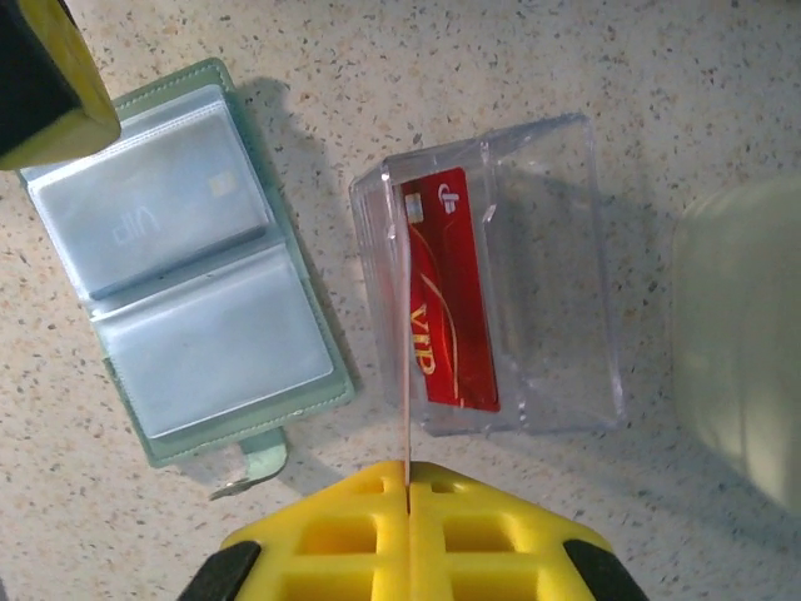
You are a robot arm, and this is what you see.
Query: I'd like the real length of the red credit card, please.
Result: ~9 cm.
